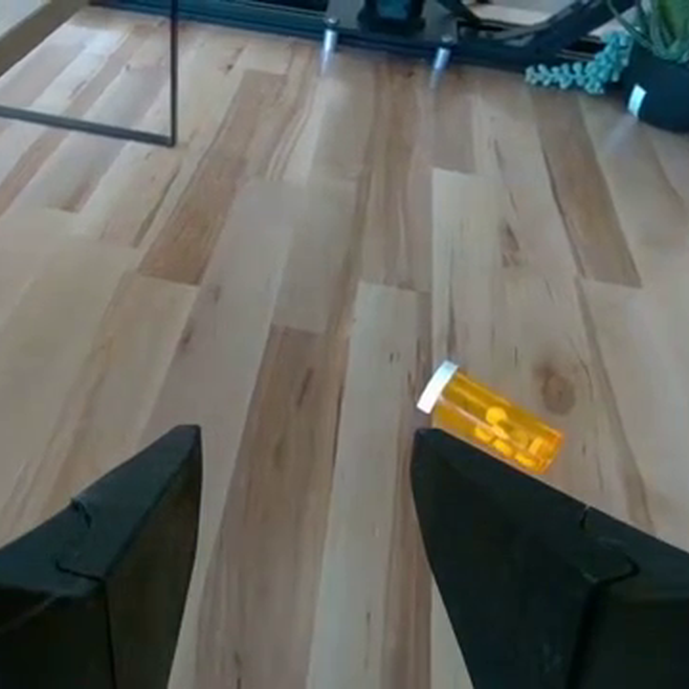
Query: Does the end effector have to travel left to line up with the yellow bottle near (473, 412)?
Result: No.
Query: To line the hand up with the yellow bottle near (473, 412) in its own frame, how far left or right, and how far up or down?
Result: Right 8.9 centimetres; down 7.3 centimetres.
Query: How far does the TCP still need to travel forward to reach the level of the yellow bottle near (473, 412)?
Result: About 17.0 centimetres.
